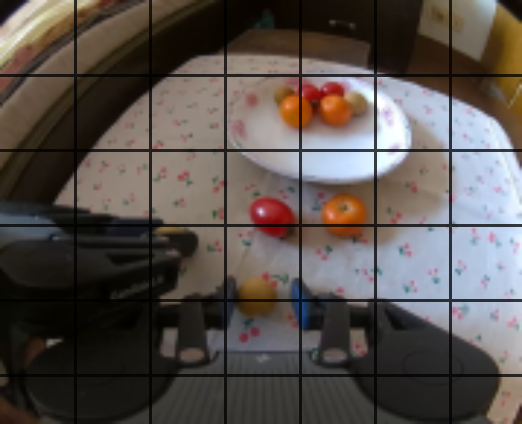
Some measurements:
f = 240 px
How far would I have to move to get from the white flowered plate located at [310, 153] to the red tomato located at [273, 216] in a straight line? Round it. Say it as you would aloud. nine centimetres
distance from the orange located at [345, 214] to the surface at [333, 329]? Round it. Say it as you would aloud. twelve centimetres
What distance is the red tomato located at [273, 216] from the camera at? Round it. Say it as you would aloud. eighteen centimetres
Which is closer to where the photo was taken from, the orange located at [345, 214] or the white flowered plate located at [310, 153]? the orange
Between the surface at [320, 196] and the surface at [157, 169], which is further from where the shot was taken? the surface at [157, 169]
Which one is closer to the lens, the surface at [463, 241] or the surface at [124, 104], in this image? the surface at [463, 241]
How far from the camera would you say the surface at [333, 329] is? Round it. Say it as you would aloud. seven centimetres
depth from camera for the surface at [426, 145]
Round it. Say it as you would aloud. twenty-two centimetres
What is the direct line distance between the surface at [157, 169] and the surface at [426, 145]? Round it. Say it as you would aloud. thirty centimetres
